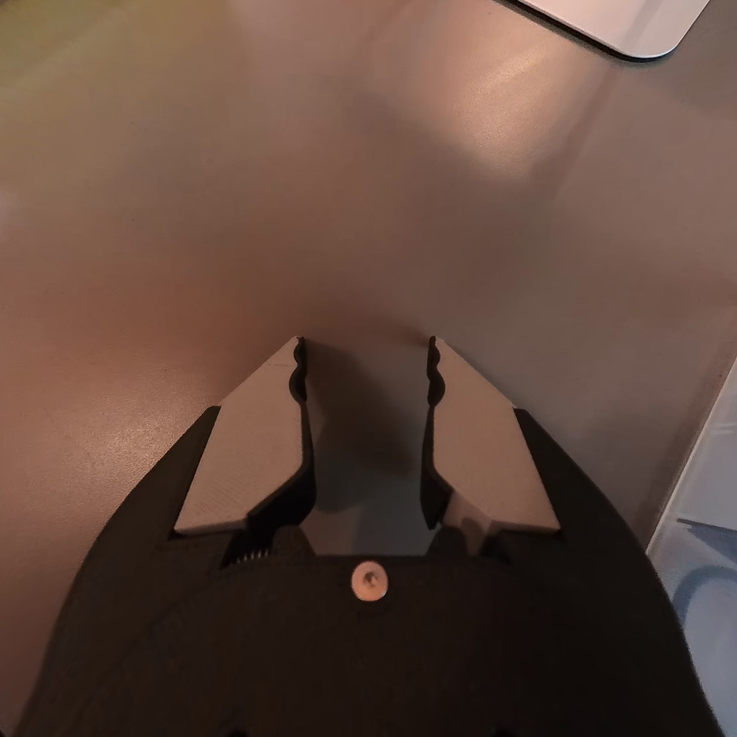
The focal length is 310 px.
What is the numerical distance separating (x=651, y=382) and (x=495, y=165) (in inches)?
5.73

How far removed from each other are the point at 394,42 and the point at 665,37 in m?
0.18

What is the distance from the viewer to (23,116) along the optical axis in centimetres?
18.3

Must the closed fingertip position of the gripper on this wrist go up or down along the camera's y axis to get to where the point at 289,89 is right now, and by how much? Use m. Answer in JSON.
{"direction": "up", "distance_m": 0.160}

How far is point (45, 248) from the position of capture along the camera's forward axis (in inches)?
6.43

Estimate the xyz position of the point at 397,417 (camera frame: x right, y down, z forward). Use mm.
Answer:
(14, 24, 147)

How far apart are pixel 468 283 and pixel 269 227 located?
0.368 ft

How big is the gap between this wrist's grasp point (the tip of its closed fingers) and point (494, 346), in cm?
6.5

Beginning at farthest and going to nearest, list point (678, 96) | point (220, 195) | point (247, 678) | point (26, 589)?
point (678, 96), point (220, 195), point (26, 589), point (247, 678)

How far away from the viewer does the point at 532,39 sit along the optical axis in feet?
0.68

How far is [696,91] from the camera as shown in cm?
19.8

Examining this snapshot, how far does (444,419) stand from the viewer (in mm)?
88

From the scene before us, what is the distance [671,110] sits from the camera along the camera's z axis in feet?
0.64

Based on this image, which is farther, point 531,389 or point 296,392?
point 531,389

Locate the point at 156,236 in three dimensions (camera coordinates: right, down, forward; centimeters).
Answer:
(-11.4, -7.1, 16.7)

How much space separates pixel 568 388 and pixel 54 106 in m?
0.33

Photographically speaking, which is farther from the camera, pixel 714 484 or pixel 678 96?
pixel 678 96

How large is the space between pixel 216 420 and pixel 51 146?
22.0 centimetres

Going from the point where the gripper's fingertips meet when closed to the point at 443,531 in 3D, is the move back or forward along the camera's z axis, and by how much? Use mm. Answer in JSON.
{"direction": "back", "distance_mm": 93}

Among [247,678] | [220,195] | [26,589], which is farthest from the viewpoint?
[220,195]

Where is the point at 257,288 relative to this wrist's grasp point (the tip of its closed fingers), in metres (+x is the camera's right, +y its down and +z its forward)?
(-0.057, -0.028, 0.008)

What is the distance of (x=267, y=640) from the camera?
0.04 m

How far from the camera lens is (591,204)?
0.18m

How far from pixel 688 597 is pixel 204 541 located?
18.8 centimetres

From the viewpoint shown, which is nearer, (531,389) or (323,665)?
(323,665)

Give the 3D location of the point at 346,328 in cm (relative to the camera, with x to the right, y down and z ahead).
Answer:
(-1.1, -2.1, 15.7)

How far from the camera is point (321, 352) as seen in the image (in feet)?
0.51
